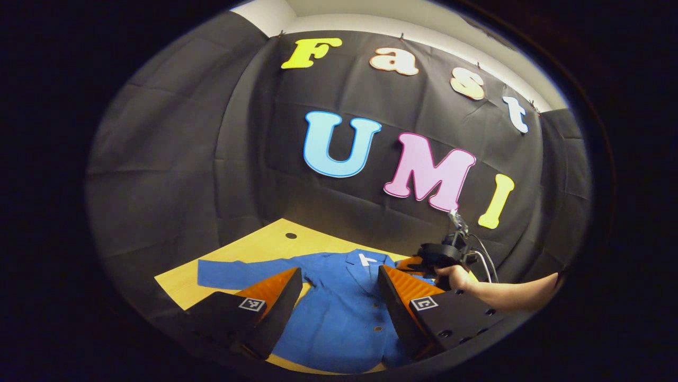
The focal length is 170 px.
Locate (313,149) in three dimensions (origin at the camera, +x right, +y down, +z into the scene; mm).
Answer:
(-101, -207, 656)

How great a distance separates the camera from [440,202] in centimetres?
57.0

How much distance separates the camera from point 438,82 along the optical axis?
17.51 inches

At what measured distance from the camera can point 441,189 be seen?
559mm

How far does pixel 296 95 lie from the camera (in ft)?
1.997

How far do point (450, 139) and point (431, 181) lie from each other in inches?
7.92

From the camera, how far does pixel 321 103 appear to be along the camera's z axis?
0.593 m

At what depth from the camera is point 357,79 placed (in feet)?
1.724

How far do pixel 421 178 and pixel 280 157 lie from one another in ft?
1.963

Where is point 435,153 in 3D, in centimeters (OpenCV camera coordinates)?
(36.1, -17.6, 54.0)

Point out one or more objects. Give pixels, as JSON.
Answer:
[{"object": "blue jacket", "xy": [339, 307]}, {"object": "light wooden desk", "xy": [254, 246]}, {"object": "white neck label", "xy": [365, 260]}]

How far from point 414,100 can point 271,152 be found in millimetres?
661

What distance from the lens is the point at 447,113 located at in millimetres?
477

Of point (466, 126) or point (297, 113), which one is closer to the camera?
point (466, 126)

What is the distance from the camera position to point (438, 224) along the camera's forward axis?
58.1 cm

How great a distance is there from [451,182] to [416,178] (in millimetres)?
147

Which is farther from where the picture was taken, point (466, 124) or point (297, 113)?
point (297, 113)
